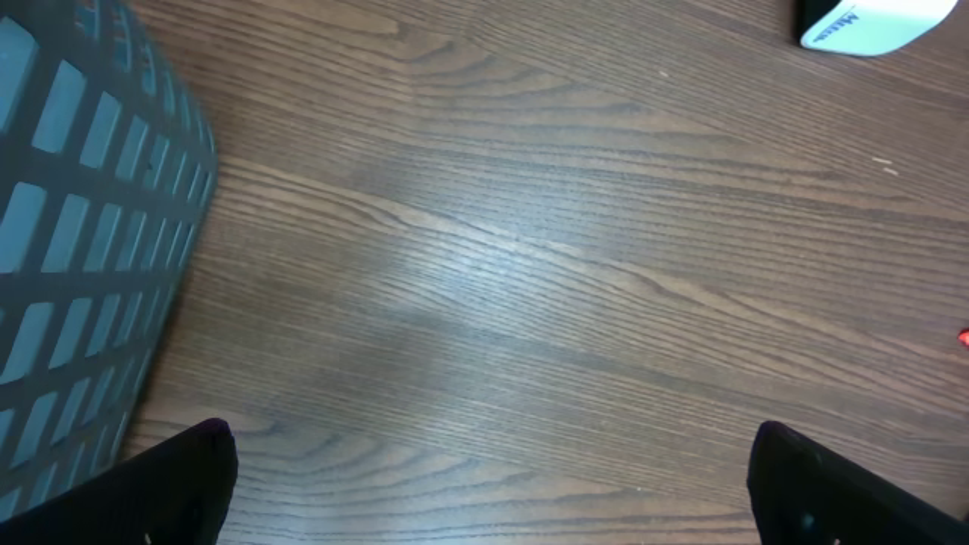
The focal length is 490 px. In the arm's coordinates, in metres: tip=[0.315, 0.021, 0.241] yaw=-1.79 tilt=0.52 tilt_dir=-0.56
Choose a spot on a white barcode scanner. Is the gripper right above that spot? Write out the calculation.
White barcode scanner: at (853, 28)
Where the gripper would land: (417, 333)
Error right in the image ~ 0.322 m
Error up in the image ~ 0.230 m
Image right, in the arm's axes = (cos(yaw), sin(yaw)) = (cos(-1.79), sin(-1.79)) = (-0.217, -0.976)
Image up, in the arm's axes = (-sin(yaw), cos(yaw)) = (0.976, -0.217)
Move = error right * image right + error up * image up = 0.322 * (-0.217, -0.976) + 0.230 * (0.976, -0.217) = (0.155, -0.364) m
Goal = tip + move = (0.315, 0.021) + (0.155, -0.364) = (0.470, -0.343) m
Distance to move = sqrt(0.155**2 + (-0.364)**2) = 0.396 m
Lined up (within 0.02 m)? 0.396 >= 0.02, so no
